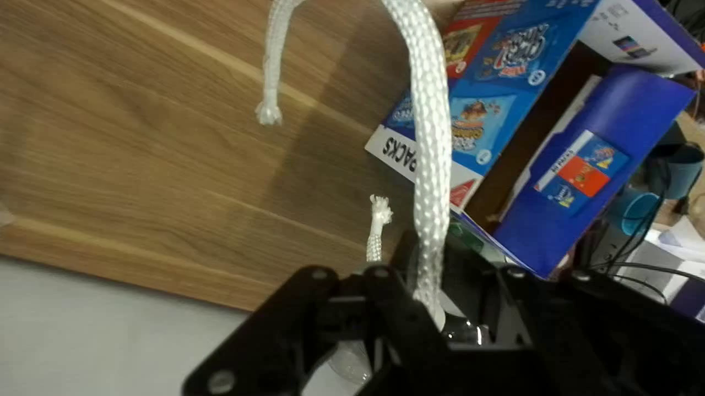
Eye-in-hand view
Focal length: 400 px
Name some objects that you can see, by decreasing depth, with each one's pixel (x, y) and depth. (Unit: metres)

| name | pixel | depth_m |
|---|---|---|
| white paper | [683, 234] | 0.754 |
| blue mug | [672, 172] | 0.712 |
| blue mug | [629, 212] | 0.675 |
| blue snack box | [500, 55] | 0.404 |

